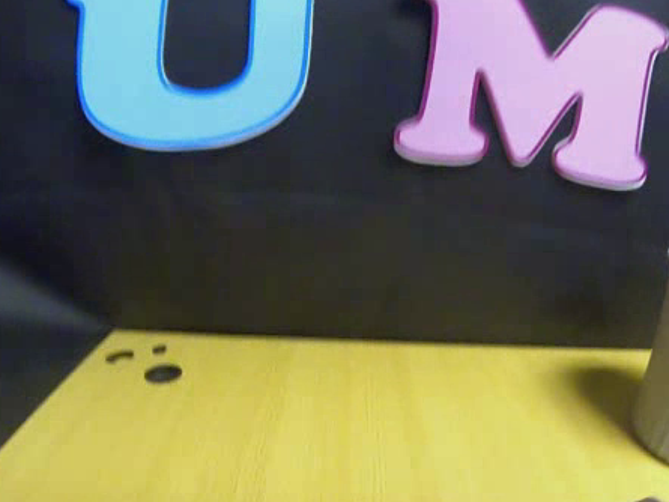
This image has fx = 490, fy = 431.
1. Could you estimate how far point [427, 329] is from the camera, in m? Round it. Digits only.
0.70
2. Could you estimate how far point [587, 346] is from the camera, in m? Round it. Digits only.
0.70
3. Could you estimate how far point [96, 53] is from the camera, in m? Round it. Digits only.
0.49
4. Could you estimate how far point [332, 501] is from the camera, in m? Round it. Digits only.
0.40
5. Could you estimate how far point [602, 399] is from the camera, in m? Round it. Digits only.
0.58
